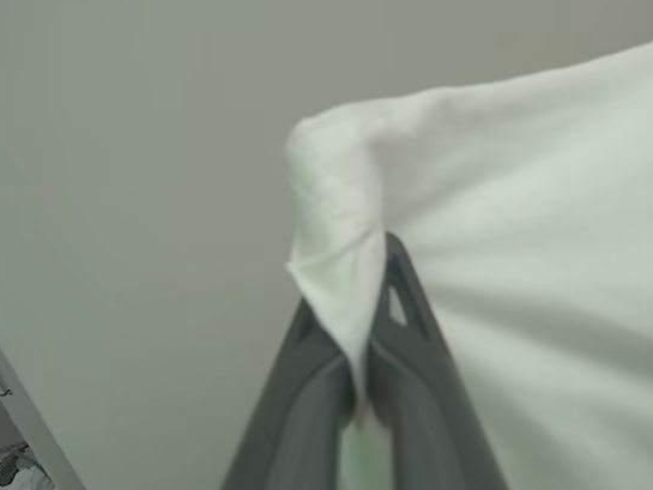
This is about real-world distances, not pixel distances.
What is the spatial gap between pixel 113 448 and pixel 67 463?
53mm

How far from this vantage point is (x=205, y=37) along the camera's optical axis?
361 mm

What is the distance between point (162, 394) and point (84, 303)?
0.360ft

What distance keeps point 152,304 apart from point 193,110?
0.553 feet

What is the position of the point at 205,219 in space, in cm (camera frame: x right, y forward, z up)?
(-8.9, 43.2, 1.9)

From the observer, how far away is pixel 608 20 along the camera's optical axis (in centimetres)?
35.2

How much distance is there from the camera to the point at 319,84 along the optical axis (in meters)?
0.38

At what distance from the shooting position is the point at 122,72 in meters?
0.37

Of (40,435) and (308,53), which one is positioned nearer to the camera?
(308,53)

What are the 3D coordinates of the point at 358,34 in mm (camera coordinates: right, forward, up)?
(20, 359, 133)

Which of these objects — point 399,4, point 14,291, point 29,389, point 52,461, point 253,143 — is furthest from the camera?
point 52,461

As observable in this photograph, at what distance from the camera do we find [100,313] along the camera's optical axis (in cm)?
47.8

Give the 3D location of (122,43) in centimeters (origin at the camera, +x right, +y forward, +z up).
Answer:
(-12.8, 36.4, 12.8)

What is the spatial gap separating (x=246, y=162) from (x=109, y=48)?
4.47 inches

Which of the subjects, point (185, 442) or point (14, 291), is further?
point (185, 442)

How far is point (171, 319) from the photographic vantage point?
1.573 ft

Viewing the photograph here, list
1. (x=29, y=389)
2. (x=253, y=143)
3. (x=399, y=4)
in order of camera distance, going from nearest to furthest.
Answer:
(x=399, y=4), (x=253, y=143), (x=29, y=389)

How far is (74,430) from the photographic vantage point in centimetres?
54.8

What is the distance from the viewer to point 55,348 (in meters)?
0.50

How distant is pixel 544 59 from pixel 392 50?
99mm

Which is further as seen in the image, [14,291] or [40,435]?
[40,435]

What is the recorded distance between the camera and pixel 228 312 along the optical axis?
47.5 cm

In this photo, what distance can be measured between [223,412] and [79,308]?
156 mm
